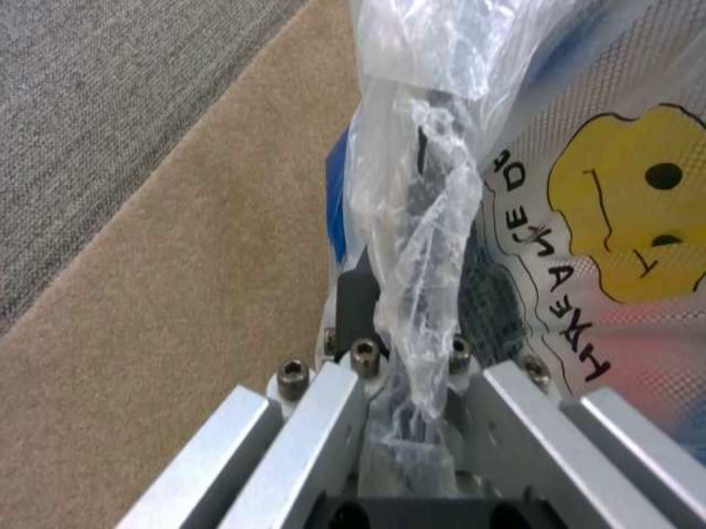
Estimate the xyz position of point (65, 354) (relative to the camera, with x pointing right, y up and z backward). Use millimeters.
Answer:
(-261, -60, -324)

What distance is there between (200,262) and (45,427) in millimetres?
166

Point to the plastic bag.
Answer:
(419, 220)

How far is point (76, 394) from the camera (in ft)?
1.039

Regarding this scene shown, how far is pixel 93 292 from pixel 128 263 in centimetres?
3.6

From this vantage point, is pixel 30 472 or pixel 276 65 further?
pixel 276 65

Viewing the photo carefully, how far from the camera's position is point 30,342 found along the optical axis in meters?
0.320

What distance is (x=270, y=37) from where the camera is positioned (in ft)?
1.643

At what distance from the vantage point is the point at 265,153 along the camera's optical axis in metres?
0.437

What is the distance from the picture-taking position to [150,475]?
12.29 inches

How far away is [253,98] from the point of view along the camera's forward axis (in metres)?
0.458

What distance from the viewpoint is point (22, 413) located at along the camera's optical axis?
30.4cm

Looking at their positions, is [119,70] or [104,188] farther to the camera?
[119,70]

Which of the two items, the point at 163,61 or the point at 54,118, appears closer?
the point at 54,118

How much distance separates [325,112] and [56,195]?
30.9 centimetres

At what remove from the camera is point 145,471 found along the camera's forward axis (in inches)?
12.28

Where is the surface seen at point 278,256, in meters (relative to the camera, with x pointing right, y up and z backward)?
(-0.081, 0.008, -0.401)

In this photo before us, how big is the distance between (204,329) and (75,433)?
122 millimetres
